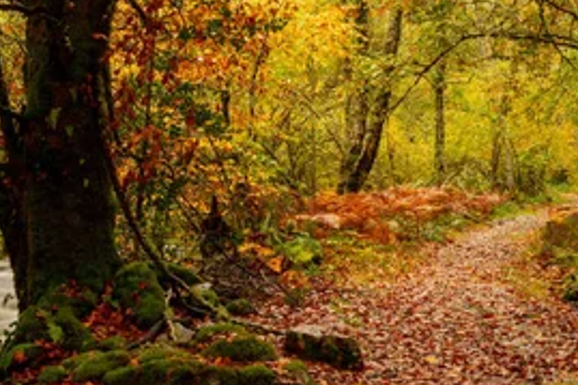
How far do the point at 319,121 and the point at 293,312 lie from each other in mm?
10117

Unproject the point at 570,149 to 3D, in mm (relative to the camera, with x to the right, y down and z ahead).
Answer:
(11075, -1756, 33929)

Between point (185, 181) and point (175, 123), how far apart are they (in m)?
0.85

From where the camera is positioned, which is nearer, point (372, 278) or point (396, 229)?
point (372, 278)

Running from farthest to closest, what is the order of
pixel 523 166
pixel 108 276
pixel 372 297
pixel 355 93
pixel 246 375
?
pixel 523 166, pixel 355 93, pixel 372 297, pixel 108 276, pixel 246 375

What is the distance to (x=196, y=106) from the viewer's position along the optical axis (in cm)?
1189

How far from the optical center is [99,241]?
881 cm

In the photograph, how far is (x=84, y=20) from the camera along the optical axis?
8.38m

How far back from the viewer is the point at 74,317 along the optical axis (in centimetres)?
822

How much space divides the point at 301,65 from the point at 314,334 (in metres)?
8.84

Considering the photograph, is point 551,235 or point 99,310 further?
point 551,235

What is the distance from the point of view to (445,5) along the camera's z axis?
48.5 ft

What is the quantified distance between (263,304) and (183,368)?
4.10 m

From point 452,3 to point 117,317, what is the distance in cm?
861

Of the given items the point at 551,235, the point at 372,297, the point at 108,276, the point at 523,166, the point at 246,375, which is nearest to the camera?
the point at 246,375

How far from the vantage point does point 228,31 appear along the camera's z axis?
11.7 metres

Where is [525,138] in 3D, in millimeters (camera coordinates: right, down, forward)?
(8940, -2093, 32438)

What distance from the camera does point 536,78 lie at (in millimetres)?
19733

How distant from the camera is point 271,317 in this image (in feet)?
34.4

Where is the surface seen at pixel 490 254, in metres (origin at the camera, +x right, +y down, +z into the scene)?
(4.00, 1.22, 17.08)

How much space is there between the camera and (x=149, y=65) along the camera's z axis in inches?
336

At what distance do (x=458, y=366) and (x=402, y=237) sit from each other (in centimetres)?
888

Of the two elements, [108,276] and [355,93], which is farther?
[355,93]
